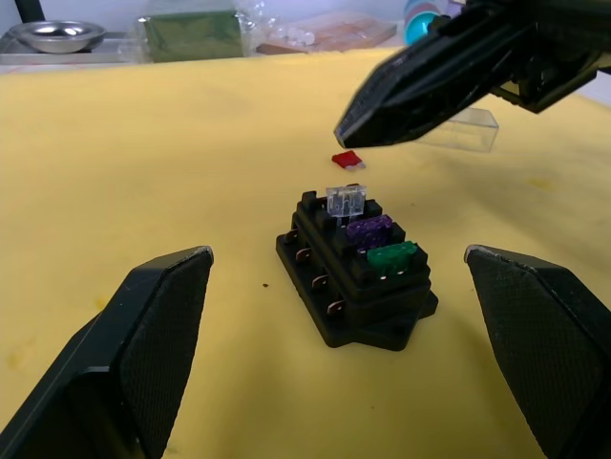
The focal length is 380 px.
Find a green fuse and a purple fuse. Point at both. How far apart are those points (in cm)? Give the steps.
Green fuse: pixel (393, 254), depth ≈ 14.2 cm
Purple fuse: pixel (369, 229), depth ≈ 15.3 cm
Difference across the image ≈ 1.2 cm
Depth difference = 15.3 − 14.2 = 1.1 cm
Total distance = √(difference across the image² + depth difference²) = √(1.2² + 1.1²) = 1.6 cm
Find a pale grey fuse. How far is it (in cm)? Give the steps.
Position in the image: (346, 202)
Edge pixels: (327, 202), (365, 200)
Apparent span = √((365 − 327)² + (202 − 200)²) = 38 px
Actual span ≈ 1.7 cm
Depth = focal length × actual span ÷ apparent span = 380 × 1.7 ÷ 38 = 17.0 cm
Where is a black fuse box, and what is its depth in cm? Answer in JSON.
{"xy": [358, 288], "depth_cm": 14.0}
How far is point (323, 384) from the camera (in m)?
0.13
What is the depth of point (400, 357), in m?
0.14
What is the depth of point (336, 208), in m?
0.17
